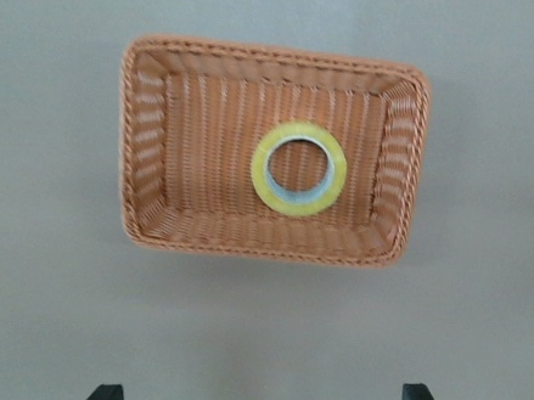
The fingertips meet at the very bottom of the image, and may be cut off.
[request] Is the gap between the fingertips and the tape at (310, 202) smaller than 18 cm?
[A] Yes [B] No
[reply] B
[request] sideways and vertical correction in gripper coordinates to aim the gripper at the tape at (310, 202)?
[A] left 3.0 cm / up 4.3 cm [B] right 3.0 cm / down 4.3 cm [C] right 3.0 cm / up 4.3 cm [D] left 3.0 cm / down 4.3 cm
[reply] C
